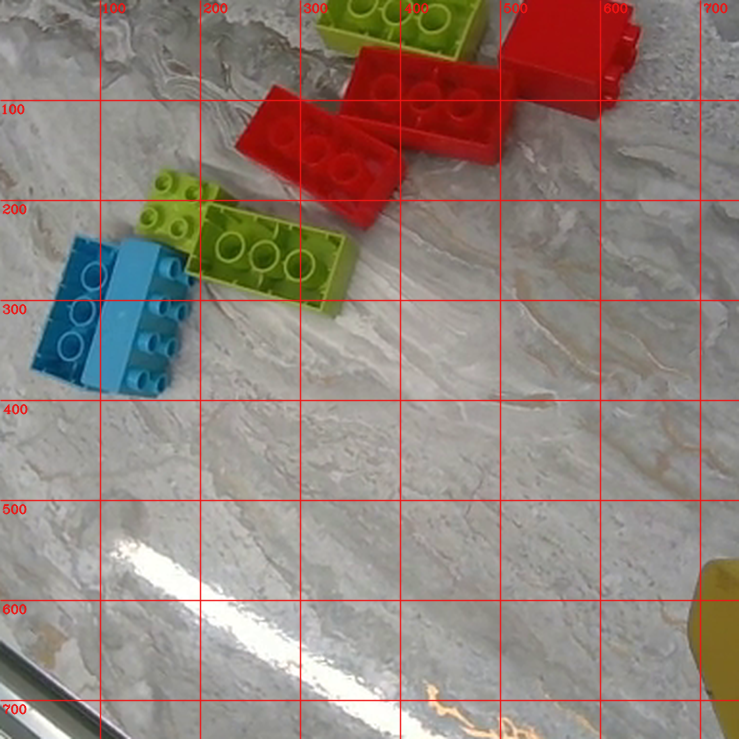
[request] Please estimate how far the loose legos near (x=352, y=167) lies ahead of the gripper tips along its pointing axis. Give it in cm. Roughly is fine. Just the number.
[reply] 23
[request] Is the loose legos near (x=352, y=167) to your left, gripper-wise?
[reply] No
